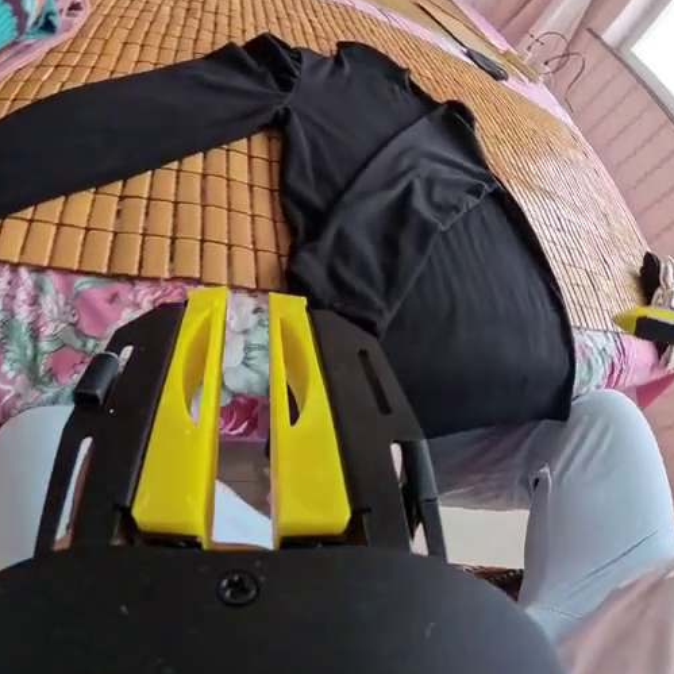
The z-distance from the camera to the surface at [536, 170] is 87.8 cm.
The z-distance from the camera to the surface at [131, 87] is 35.7 cm.
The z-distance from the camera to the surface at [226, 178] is 38.3 cm.
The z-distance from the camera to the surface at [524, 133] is 97.6 cm.
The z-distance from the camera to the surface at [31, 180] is 26.2 cm.
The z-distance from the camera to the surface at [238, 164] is 39.7 cm.
